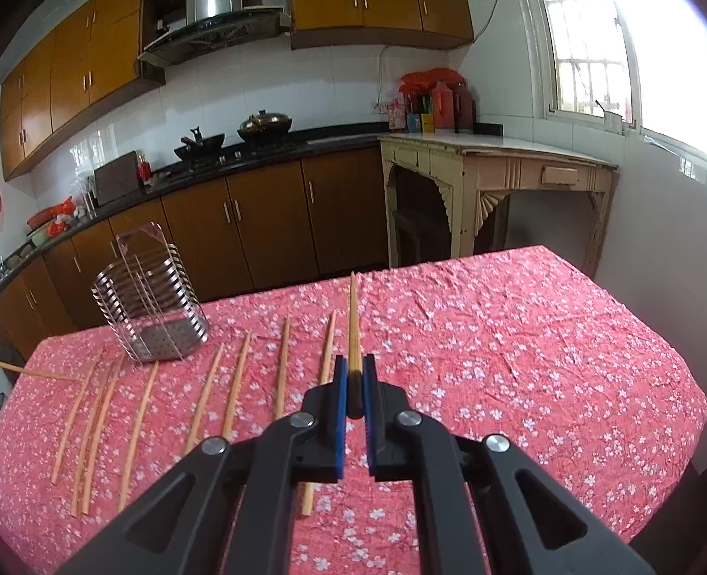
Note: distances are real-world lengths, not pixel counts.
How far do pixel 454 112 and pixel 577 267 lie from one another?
1.108 metres

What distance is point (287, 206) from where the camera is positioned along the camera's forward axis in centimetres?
132.1

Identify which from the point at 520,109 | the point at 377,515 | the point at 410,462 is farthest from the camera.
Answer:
the point at 520,109

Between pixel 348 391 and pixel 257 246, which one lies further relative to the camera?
pixel 257 246

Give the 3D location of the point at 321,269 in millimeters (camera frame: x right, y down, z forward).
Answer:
(-177, -98, 1548)

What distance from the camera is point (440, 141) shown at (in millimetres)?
661

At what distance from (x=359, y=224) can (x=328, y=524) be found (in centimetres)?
139.4

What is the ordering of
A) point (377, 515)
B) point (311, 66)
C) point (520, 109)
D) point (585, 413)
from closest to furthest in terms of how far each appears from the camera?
1. point (377, 515)
2. point (585, 413)
3. point (520, 109)
4. point (311, 66)

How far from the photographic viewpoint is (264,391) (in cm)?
27.2

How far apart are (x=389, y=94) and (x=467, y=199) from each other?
4.652ft

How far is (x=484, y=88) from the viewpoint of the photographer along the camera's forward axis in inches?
50.85

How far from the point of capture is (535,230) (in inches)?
50.35

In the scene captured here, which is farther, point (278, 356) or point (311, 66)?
point (311, 66)

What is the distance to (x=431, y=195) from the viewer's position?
1.375 metres

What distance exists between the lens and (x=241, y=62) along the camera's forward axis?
49.85 inches

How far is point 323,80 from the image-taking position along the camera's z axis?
1457 millimetres

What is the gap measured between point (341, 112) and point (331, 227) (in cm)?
84.1

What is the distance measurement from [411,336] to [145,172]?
6.392 ft

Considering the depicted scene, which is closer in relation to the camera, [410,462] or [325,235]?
[410,462]

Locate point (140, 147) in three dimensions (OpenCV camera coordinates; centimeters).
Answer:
(-143.2, -95.3, 134.7)

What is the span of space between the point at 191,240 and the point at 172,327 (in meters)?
1.118

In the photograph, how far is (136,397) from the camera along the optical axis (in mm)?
258

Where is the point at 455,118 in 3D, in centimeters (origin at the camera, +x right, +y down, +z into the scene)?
(60.5, -101.4, 141.7)
